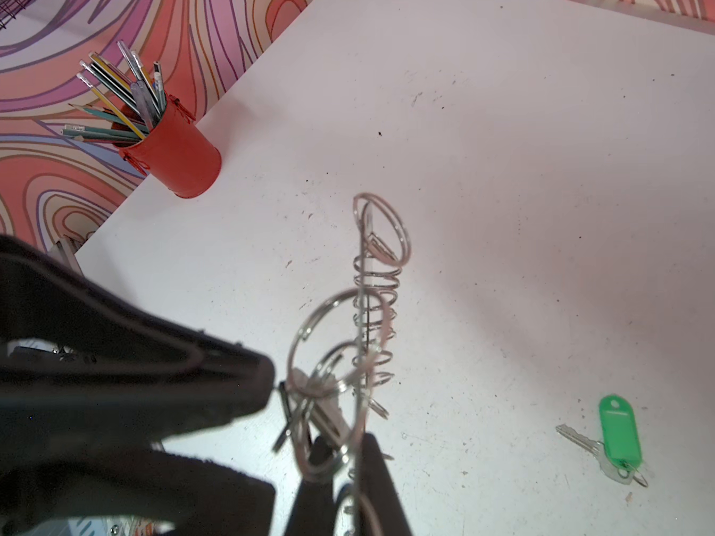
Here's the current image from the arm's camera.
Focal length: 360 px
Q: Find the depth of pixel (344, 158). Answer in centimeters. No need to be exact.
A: 47 cm.
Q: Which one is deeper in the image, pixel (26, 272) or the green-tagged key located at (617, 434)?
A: The green-tagged key located at (617, 434).
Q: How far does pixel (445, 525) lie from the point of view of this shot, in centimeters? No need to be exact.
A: 31 cm.
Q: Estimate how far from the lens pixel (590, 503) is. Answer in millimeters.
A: 288 mm.
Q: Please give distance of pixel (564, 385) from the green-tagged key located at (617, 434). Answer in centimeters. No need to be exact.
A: 5 cm.
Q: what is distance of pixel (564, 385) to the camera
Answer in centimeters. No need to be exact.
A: 32 cm.
